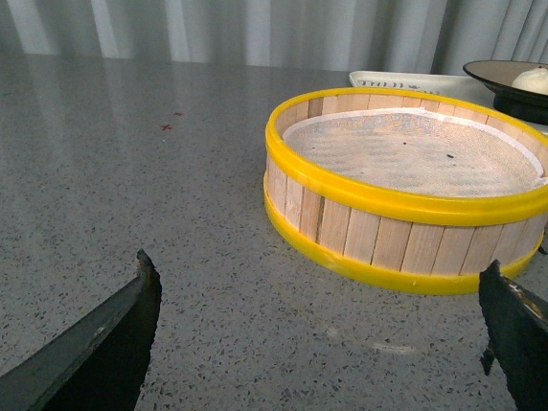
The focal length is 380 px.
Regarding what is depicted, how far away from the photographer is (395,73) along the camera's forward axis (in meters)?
0.70

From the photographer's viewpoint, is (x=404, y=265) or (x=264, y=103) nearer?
(x=404, y=265)

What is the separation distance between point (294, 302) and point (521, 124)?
25.0 cm

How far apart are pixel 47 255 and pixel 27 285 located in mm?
28

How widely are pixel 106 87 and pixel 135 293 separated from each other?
22.88 inches

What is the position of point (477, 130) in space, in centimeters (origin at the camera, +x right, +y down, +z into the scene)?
(18.8, -6.9, 34.7)

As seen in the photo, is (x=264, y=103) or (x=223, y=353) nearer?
(x=223, y=353)

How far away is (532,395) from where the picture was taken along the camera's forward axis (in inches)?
3.15

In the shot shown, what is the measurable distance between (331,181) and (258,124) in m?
0.27

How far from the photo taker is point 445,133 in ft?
1.20

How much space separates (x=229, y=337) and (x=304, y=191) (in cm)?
9.6

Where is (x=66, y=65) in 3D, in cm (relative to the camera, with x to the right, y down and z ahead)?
(-37.3, -25.2, 68.9)

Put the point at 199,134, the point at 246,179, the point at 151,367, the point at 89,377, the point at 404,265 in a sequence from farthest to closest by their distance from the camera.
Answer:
the point at 199,134 > the point at 246,179 > the point at 404,265 > the point at 151,367 > the point at 89,377

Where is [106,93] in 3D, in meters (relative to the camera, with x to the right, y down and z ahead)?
(-0.241, -0.162, 0.554)

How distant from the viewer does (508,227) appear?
0.697ft

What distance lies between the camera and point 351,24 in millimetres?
678

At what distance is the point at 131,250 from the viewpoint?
0.26 meters

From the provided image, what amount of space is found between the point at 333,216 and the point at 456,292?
9.0 cm

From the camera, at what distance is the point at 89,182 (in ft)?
1.10

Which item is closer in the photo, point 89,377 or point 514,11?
point 89,377

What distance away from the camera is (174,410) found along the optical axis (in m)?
0.17

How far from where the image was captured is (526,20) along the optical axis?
0.66 metres

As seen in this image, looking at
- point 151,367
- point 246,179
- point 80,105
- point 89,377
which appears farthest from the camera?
point 80,105
